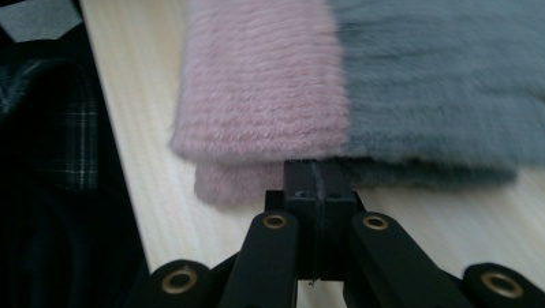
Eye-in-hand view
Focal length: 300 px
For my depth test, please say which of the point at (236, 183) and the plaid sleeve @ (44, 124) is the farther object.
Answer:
The plaid sleeve @ (44, 124).
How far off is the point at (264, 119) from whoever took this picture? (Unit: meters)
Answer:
0.108 meters.
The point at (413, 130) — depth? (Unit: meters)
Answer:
0.102 meters.
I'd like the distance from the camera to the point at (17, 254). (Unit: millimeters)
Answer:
200 millimeters.
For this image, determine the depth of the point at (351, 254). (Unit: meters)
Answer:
0.072 meters.
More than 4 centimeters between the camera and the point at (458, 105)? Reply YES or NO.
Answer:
YES.
